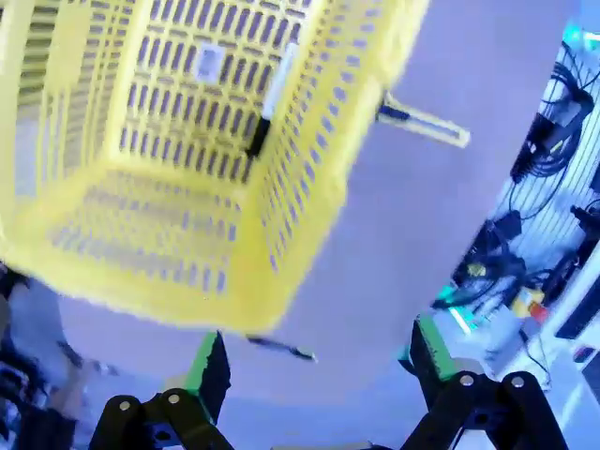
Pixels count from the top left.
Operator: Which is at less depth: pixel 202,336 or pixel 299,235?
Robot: pixel 299,235
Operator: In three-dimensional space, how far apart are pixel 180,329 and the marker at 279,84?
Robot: 15.6 inches
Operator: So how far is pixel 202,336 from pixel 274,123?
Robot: 14.0 inches
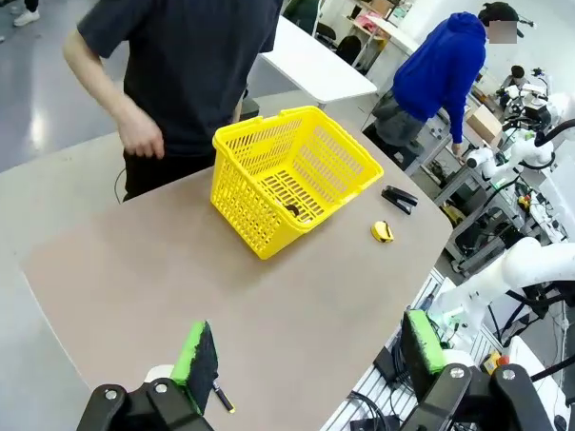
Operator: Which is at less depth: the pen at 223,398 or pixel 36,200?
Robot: the pen at 223,398
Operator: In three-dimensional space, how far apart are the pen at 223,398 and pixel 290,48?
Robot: 60.5 inches
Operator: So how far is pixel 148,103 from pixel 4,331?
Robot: 45.9 inches
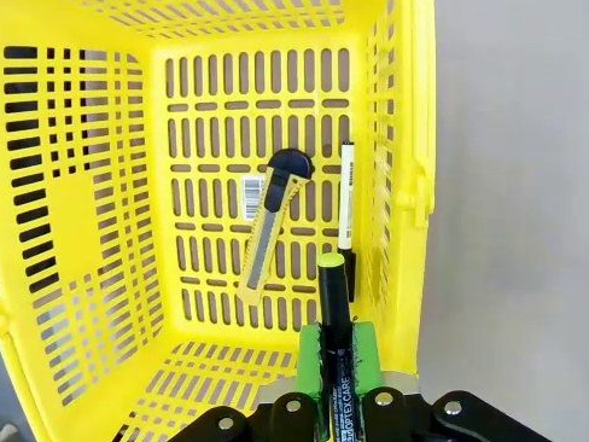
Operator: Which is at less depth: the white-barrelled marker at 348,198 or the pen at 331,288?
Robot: the pen
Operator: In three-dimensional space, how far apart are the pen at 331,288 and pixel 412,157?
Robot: 2.3 inches
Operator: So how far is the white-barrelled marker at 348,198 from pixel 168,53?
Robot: 7.9 inches
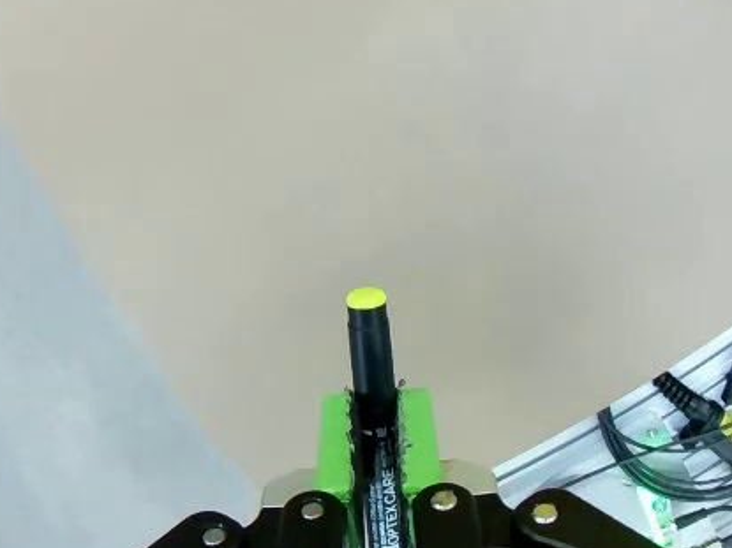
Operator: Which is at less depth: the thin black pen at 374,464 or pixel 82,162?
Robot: the thin black pen at 374,464
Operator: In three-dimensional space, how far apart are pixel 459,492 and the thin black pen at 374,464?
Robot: 1.5 inches
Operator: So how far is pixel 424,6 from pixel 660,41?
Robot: 6.0 inches
